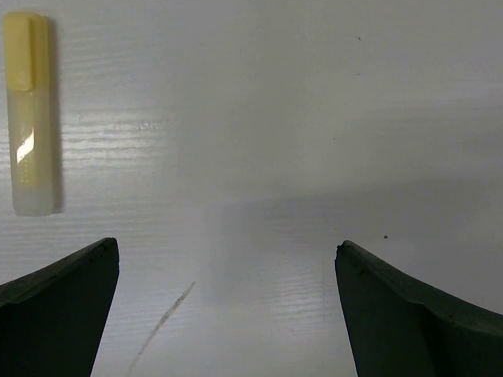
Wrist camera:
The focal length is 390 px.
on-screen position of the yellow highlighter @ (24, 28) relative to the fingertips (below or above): above
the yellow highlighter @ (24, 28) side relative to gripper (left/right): left
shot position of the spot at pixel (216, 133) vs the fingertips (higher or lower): higher
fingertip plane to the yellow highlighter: 13 cm
